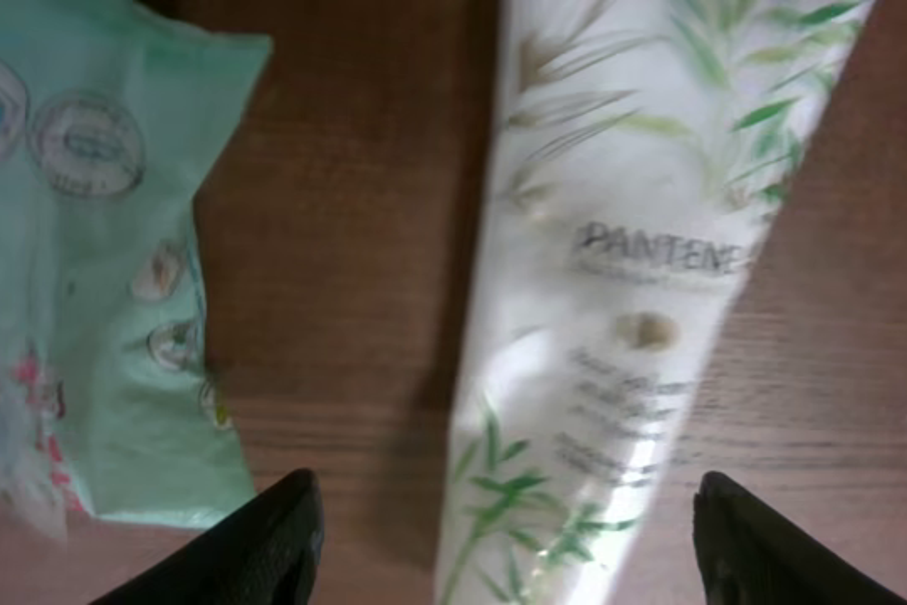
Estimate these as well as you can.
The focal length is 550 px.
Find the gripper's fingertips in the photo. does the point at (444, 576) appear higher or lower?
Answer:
lower
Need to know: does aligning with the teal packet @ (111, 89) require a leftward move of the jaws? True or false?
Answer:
true
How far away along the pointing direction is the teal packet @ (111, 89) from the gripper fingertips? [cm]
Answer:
approx. 1.1 cm
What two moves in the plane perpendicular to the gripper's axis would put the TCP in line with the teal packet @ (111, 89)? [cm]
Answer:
left 5.6 cm, up 6.6 cm
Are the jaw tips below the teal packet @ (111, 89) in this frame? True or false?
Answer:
true
